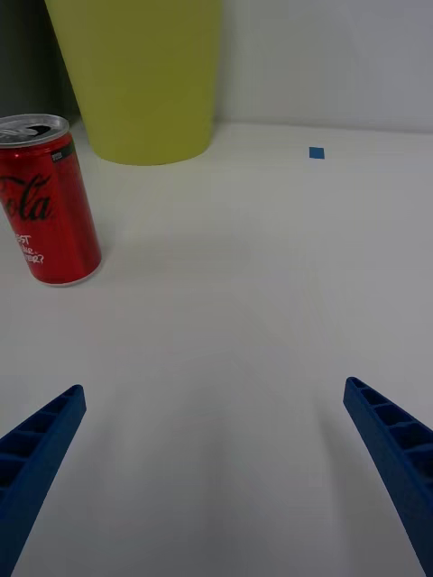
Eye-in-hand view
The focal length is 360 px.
distance from camera to the light green bin at column 136, row 72 = 13.7 inches
camera-to-surface at column 357, row 220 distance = 13.1 inches
the light green bin at column 136, row 72 → the surface at column 340, row 334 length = 12.4 inches
the can at column 47, row 209 distance from lens = 8.4 inches
depth to the surface at column 354, row 530 = 5.8 inches
d_depth(the surface at column 386, row 170, the surface at column 347, row 491) = 10.3 inches
